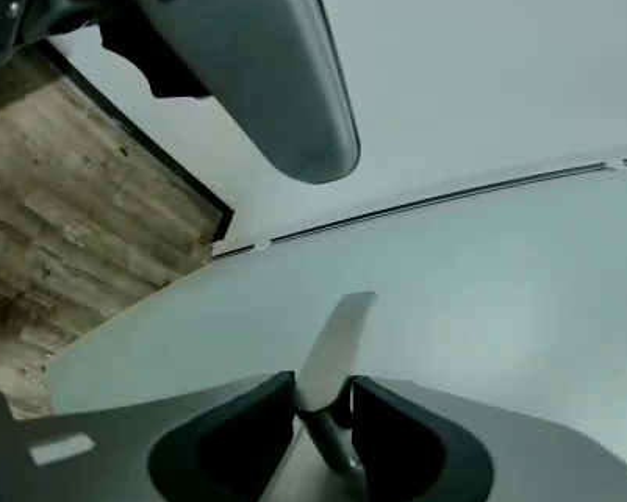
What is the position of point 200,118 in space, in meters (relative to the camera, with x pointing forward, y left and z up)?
(0.775, 0.416, 0.492)

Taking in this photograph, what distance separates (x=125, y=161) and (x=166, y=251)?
0.43 metres

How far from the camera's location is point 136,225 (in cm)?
86.5

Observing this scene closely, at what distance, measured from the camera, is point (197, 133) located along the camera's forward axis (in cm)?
84.7

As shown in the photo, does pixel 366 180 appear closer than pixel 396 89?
No

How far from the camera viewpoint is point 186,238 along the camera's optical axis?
1069 millimetres

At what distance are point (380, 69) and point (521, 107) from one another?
40.6cm

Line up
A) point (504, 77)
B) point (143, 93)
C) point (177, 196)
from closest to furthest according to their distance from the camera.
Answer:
point (504, 77) → point (143, 93) → point (177, 196)

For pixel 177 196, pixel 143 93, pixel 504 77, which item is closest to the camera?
pixel 504 77

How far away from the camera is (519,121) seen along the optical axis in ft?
1.61

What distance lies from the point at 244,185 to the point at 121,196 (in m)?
0.53

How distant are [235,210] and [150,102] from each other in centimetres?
64.9

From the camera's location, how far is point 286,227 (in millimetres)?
971

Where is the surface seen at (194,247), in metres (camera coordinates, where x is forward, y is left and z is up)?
(1.098, 0.583, 0.020)

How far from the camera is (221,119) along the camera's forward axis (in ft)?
2.51

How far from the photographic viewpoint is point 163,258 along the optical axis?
95.4cm

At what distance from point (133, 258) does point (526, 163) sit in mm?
1436

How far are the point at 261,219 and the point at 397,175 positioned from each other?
0.63 metres

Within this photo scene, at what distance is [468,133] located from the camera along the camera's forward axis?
580 mm

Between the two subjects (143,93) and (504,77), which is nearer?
(504,77)

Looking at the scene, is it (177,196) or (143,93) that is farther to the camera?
(177,196)

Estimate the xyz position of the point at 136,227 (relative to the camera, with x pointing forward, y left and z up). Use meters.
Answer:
(0.866, 0.738, 0.106)

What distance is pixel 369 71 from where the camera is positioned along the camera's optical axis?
55.7 centimetres
